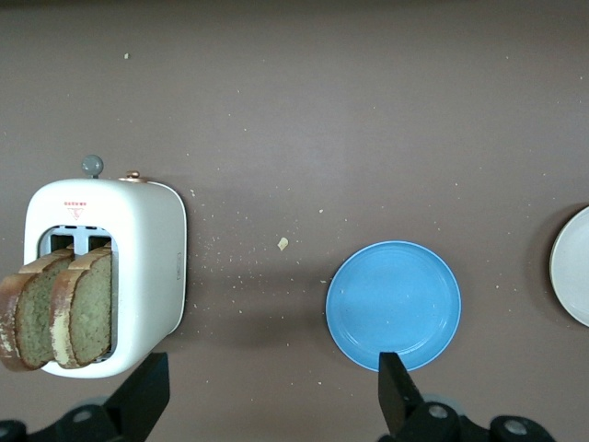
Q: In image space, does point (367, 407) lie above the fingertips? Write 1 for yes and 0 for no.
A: 0.
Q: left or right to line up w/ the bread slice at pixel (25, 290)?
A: Aligning the TCP with the bread slice at pixel (25, 290) requires a shift to the left.
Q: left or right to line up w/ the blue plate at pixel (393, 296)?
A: Aligning the TCP with the blue plate at pixel (393, 296) requires a shift to the right.
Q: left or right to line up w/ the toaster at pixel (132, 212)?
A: Aligning the TCP with the toaster at pixel (132, 212) requires a shift to the left.
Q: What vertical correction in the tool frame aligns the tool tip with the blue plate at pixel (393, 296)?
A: The up/down offset of the blue plate at pixel (393, 296) from the tool axis, in the gripper's own frame, is 8 centimetres down.
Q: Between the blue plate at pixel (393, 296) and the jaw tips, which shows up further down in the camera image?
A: The jaw tips are further down in the camera image.
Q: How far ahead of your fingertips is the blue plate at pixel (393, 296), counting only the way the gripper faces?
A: The along-axis distance from the fingertips to the blue plate at pixel (393, 296) works out to 37 centimetres.
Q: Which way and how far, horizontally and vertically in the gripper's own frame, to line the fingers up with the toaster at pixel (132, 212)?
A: Aligning the claw with the toaster at pixel (132, 212) in the gripper's frame takes 17 centimetres left and 6 centimetres up.
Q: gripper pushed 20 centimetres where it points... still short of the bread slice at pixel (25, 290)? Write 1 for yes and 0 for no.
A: 0
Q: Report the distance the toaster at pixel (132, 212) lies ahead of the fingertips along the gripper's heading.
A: To be level with the toaster at pixel (132, 212), the gripper must still advance 22 centimetres.
